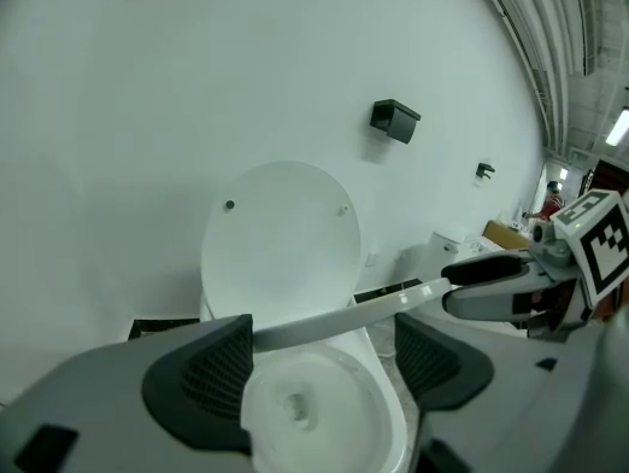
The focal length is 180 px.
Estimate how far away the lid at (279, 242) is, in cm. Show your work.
True size ≈ 35.0 cm
Edges: (201, 261), (357, 224)
Apparent size = √((357 − 201)² + (261 − 224)²) = 160 px
Distance = focal length × true size / apparent size = 180 × 35.0 / 160 = 39.4 cm
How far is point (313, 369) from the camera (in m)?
0.438
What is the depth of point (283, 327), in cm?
9.0
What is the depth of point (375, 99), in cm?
61.8
